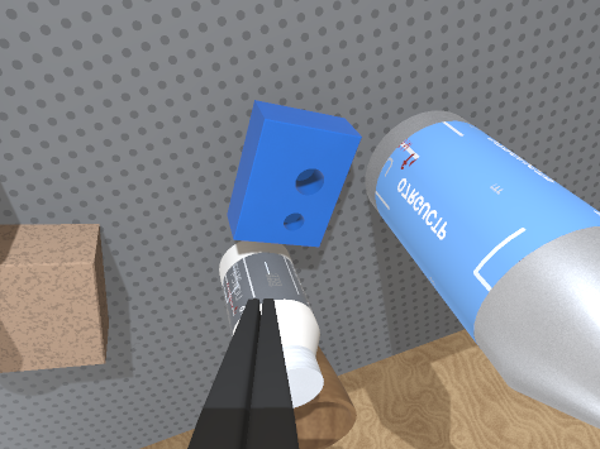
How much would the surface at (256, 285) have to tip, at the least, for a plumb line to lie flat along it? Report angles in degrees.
0

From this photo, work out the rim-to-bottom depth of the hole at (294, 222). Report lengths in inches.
0.3

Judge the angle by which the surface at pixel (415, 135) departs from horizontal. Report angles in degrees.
89

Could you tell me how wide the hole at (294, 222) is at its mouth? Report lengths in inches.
0.4

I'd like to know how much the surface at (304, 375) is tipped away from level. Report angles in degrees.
1

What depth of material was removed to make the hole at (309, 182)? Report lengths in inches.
0.6

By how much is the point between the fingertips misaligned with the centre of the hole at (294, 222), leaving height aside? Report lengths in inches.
1.8

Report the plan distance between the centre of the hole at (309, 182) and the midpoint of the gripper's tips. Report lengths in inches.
1.7

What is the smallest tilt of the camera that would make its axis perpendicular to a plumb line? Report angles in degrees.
52

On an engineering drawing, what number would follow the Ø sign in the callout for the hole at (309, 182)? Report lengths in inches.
0.6

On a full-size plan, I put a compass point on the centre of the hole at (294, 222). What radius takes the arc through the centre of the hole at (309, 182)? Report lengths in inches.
0.9

